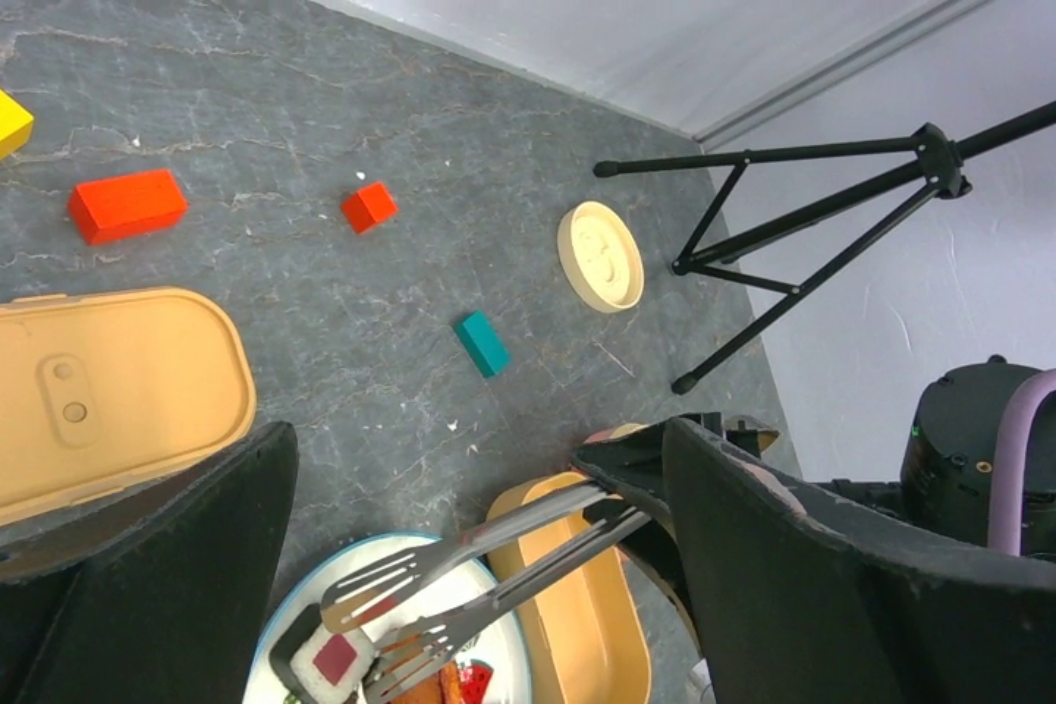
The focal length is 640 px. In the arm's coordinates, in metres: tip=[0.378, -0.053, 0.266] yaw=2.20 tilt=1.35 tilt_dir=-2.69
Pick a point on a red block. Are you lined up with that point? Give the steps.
Red block: at (123, 206)
Going straight down, the gripper lands at: (176, 540)
Error right in the picture ≈ -0.065 m
Error up in the picture ≈ 0.164 m
Picture right, in the arm's axes = (cos(yaw), sin(yaw)) = (cos(2.20), sin(2.20)) = (-0.589, 0.808)
Picture up, in the arm's axes = (-sin(yaw), cos(yaw)) = (-0.808, -0.589)
Move = error right × picture right + error up × picture up = -0.065 × (-0.589, 0.808) + 0.164 × (-0.808, -0.589) = (-0.094, -0.149) m
Goal = tip + move = (0.378, -0.053) + (-0.094, -0.149) = (0.284, -0.202) m
Length of the move = √((-0.094)² + (-0.149)²) = 0.176 m
Lined up (within 0.02 m)? 0.176 ≥ 0.02, so no
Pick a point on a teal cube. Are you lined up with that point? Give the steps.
Teal cube: at (477, 336)
Going straight down, the gripper lands at: (176, 540)
Error right in the picture ≈ 0.194 m
Error up in the picture ≈ 0.169 m
Picture right, in the arm's axes = (cos(yaw), sin(yaw)) = (cos(2.20), sin(2.20)) = (-0.589, 0.808)
Picture up, in the arm's axes = (-sin(yaw), cos(yaw)) = (-0.808, -0.589)
Move = error right × picture right + error up × picture up = 0.194 × (-0.589, 0.808) + 0.169 × (-0.808, -0.589) = (-0.251, 0.057) m
Goal = tip + move = (0.378, -0.053) + (-0.251, 0.057) = (0.127, 0.004) m
Length of the move = √((-0.251)² + 0.057²) = 0.257 m
Lined up (within 0.02 m)? 0.257 ≥ 0.02, so no
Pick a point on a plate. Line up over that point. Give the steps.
Plate: at (495, 651)
Going straight down, the gripper lands at: (176, 540)
Error right in the picture ≈ 0.217 m
Error up in the picture ≈ -0.058 m
Picture right, in the arm's axes = (cos(yaw), sin(yaw)) = (cos(2.20), sin(2.20)) = (-0.589, 0.808)
Picture up, in the arm's axes = (-sin(yaw), cos(yaw)) = (-0.808, -0.589)
Move = error right × picture right + error up × picture up = 0.217 × (-0.589, 0.808) + (-0.058) × (-0.808, -0.589) = (-0.081, 0.209) m
Goal = tip + move = (0.378, -0.053) + (-0.081, 0.209) = (0.297, 0.156) m
Length of the move = √((-0.081)² + 0.209²) = 0.224 m
Lined up to begin with (within 0.02 m)? 0.224 ≥ 0.02, so no
